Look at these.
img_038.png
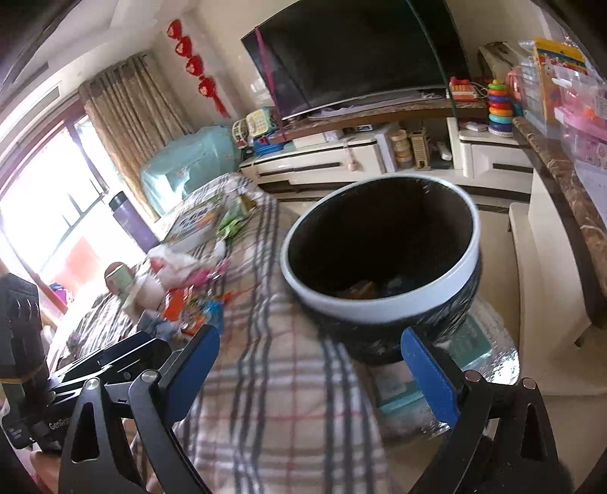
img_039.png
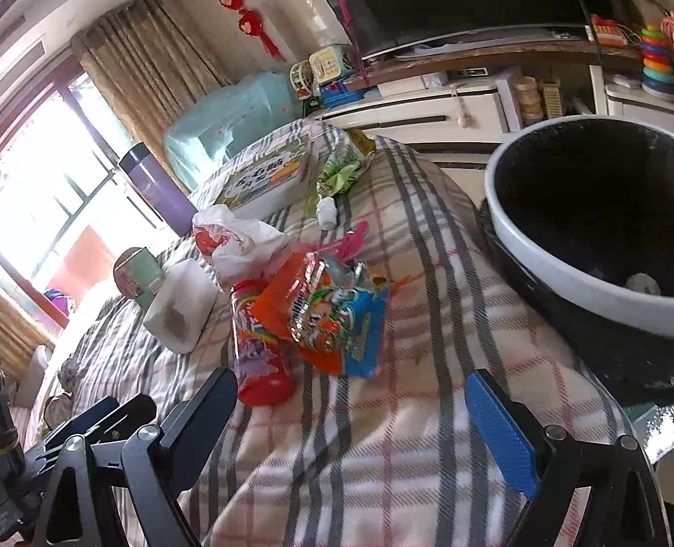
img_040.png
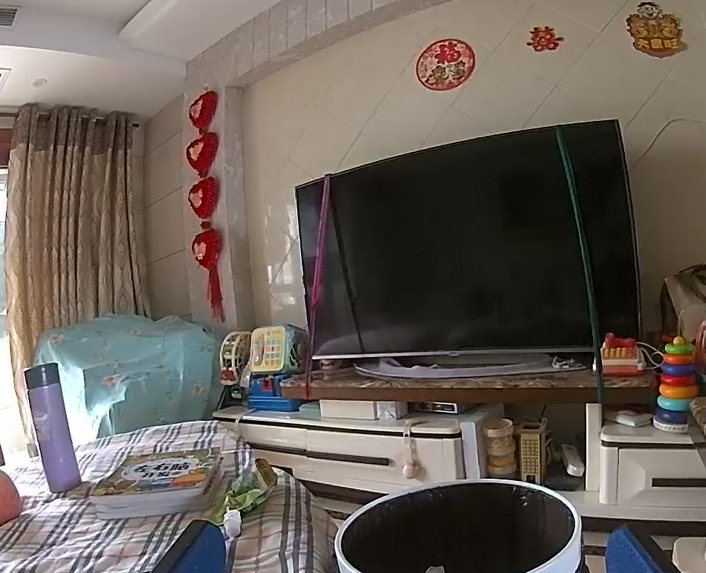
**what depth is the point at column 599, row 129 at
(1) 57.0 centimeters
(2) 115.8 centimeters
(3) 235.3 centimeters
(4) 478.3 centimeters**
2

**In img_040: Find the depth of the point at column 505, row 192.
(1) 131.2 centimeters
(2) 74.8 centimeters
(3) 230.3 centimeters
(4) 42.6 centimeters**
1

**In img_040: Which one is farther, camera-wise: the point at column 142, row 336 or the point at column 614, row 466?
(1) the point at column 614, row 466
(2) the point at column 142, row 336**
2

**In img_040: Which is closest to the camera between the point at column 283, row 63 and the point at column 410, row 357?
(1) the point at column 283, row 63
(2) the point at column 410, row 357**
2

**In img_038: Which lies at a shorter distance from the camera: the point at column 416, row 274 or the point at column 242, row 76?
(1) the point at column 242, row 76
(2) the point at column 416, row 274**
2

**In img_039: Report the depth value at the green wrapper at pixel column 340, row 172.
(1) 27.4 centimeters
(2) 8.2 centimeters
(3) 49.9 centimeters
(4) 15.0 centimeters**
1

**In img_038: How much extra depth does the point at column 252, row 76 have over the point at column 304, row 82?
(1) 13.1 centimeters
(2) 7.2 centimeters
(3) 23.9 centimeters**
3

